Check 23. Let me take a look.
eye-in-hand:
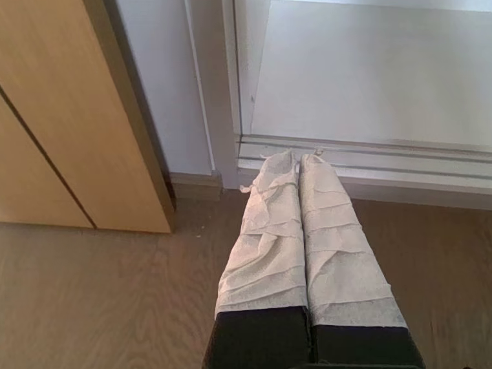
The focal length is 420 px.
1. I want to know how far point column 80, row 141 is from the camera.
Somewhere near 24.1 inches.
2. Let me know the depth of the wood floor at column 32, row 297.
31.3 inches or so.
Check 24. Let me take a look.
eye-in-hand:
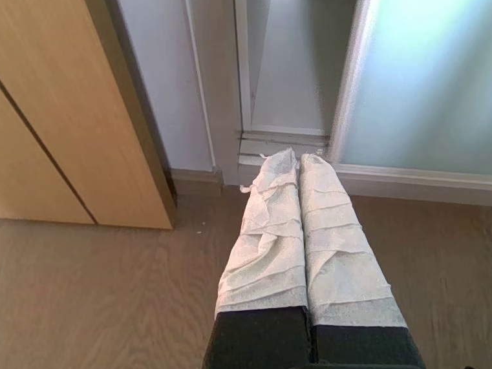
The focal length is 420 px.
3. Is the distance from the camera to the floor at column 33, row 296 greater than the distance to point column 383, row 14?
Yes
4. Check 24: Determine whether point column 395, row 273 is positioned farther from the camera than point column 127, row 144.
Yes
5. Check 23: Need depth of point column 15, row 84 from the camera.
That's 20.7 inches.
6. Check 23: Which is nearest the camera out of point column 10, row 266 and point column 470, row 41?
It's point column 10, row 266.
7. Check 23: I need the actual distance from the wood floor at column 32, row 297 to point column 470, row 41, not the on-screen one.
Approximately 45.7 inches.
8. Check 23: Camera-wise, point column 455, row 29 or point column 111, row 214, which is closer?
Looks like point column 111, row 214.
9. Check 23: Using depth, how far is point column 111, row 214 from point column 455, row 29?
Approximately 38.0 inches.
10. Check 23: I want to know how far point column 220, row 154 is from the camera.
Estimated at 31.8 inches.
